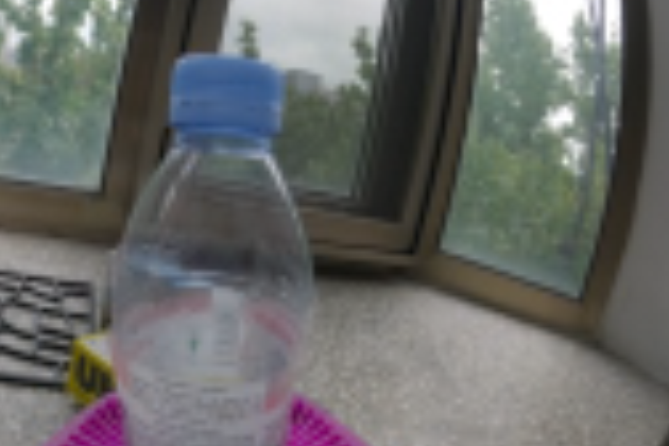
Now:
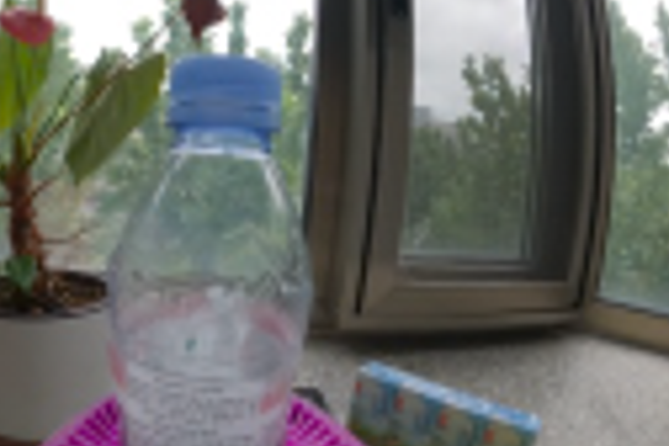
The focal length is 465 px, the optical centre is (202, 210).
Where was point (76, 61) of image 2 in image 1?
out of view
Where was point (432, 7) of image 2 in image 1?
out of view
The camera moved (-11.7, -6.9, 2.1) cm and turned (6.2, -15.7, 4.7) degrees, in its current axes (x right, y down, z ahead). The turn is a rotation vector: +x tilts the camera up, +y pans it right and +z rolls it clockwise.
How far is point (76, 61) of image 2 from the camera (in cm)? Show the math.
Same point in image 1: out of view, so can't triangulate
Depth ≈ 72.8 cm
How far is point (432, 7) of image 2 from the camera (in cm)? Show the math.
Same point in image 1: out of view, so can't triangulate
Depth ≈ 71.2 cm
